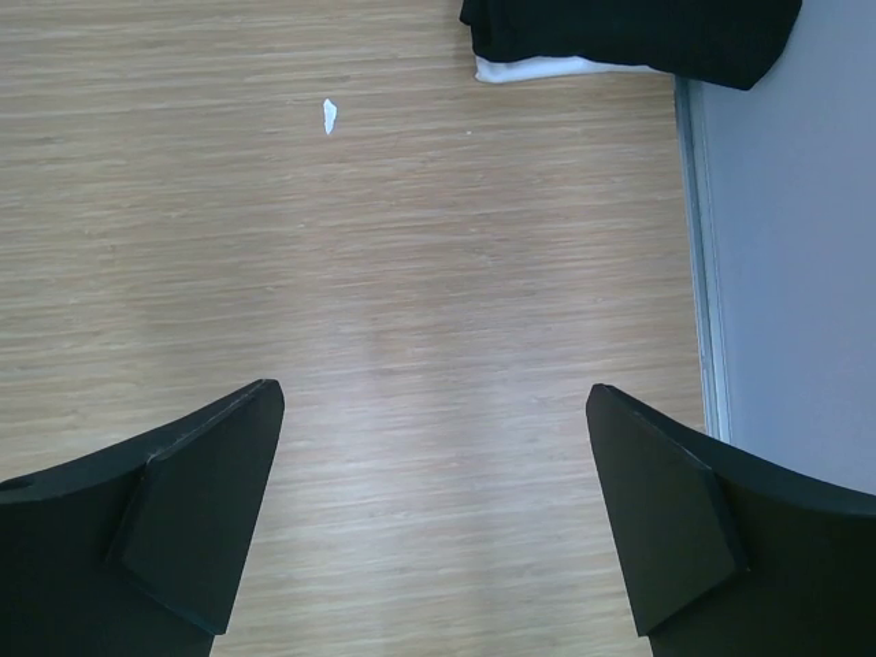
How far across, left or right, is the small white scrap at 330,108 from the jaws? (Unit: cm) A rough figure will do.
9 left
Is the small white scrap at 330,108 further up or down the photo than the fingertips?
up
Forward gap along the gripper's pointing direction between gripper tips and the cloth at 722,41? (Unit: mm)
343
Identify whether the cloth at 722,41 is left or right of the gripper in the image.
right
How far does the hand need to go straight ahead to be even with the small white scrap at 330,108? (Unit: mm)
343
